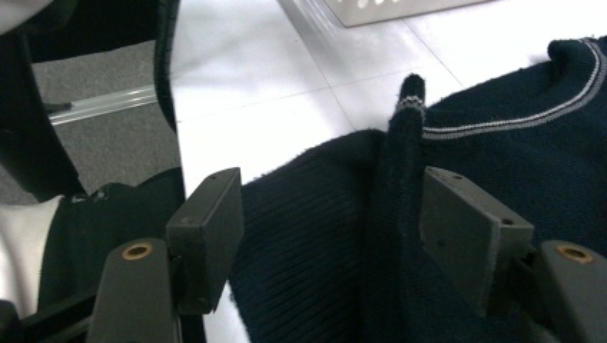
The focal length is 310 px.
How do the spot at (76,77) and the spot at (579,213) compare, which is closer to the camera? the spot at (579,213)
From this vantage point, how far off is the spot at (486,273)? 70 millimeters
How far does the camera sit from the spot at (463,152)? 173 millimeters
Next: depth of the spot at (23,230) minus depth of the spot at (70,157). -757 millimeters
